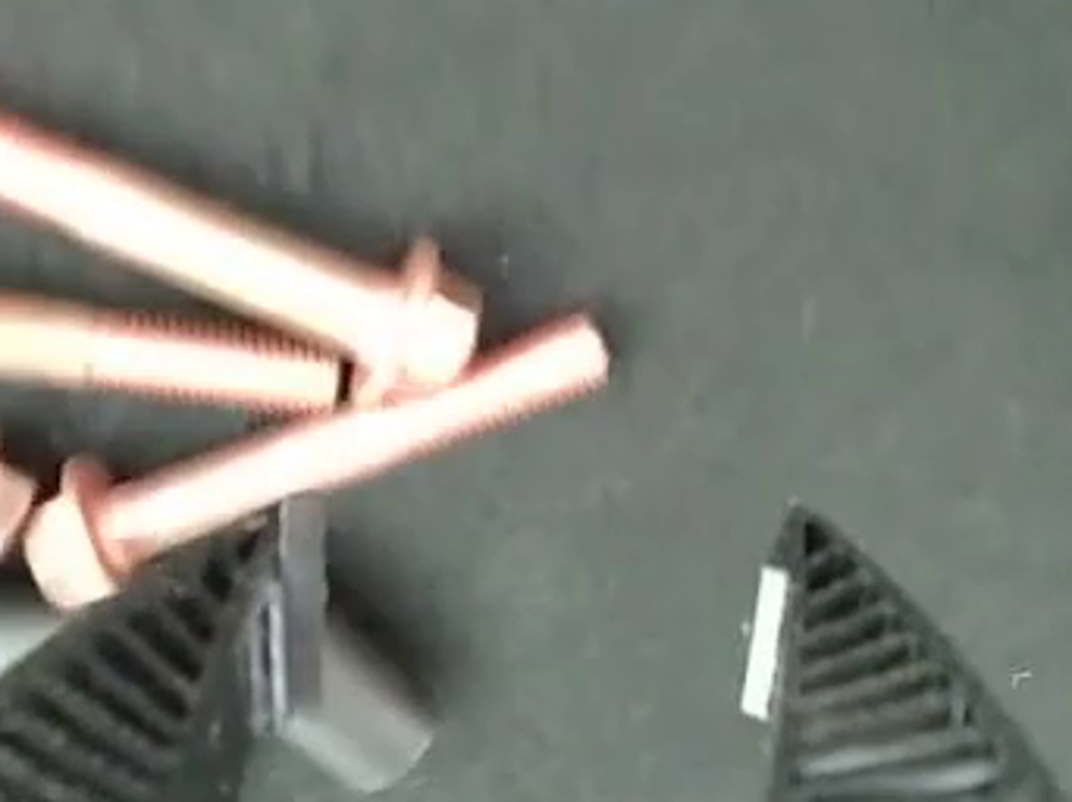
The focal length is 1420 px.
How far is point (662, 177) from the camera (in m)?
0.166
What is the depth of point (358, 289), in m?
0.166
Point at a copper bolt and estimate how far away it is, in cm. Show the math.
Pixel: (92, 534)
Endpoints: (25, 555), (588, 317)
Apparent span = √((588 - 25)² + (555 - 317)²) = 611 px
Actual span ≈ 8.0 cm
Depth = focal length · actual span / apparent span = 1420 · 8.0 / 611 = 18.6 cm
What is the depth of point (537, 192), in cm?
16.6
